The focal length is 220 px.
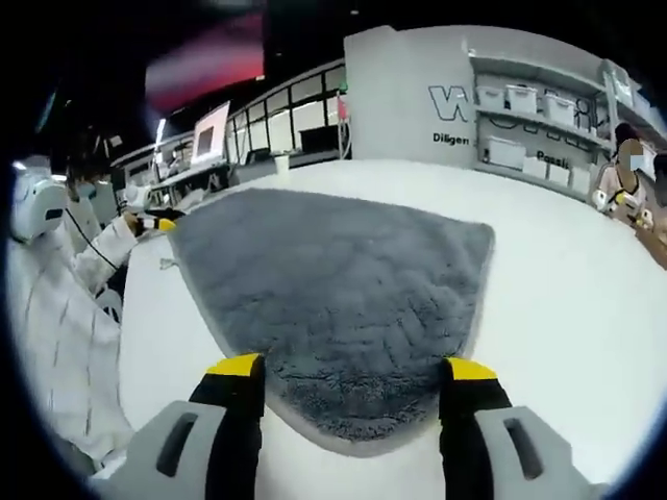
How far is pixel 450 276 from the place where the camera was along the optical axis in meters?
0.183

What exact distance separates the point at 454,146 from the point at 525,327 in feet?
8.792

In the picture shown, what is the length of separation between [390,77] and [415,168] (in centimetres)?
243.1

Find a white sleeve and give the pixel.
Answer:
(64,302)

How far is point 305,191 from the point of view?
448 millimetres

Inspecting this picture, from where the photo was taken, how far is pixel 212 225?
0.304m

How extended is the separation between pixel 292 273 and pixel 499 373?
18.2 centimetres

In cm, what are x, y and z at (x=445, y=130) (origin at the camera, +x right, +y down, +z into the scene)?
(118.5, -153.4, 208.6)

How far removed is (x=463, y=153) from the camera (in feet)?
6.892

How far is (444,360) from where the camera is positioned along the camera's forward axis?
10.7 centimetres

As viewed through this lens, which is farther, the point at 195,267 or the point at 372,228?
the point at 372,228

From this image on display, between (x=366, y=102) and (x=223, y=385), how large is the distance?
10.990 feet

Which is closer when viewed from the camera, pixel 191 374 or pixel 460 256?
pixel 191 374

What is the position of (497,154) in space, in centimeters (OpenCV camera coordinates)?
(149.8, -104.0, 160.4)

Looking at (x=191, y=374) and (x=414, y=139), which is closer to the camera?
(x=191, y=374)

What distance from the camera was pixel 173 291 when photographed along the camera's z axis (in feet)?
0.551

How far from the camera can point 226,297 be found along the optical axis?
6.45 inches

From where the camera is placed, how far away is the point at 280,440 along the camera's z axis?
7.8cm
